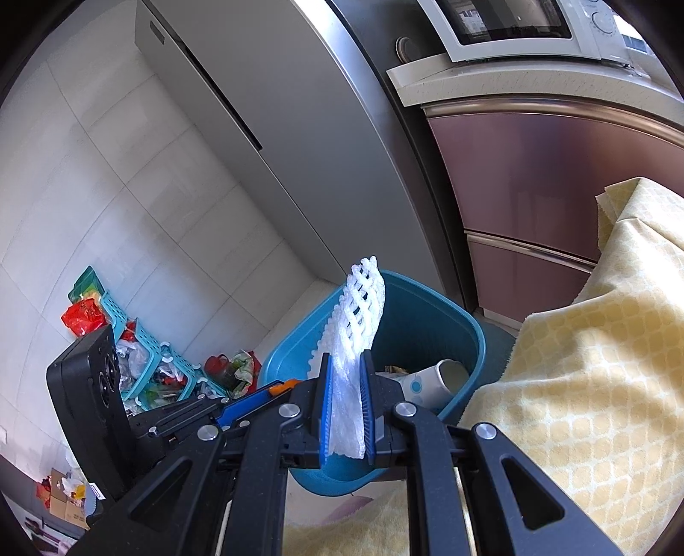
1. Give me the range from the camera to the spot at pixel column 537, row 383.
Estimated at 10.2 centimeters.
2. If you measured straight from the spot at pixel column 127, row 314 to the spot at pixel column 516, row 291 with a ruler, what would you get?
~153.7 centimeters
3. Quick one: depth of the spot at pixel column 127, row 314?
Approximately 93.3 centimeters.
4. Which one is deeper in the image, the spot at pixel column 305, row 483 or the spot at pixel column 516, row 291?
The spot at pixel column 516, row 291 is farther.
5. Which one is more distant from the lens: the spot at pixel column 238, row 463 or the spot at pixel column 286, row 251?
The spot at pixel column 286, row 251 sits farther back.
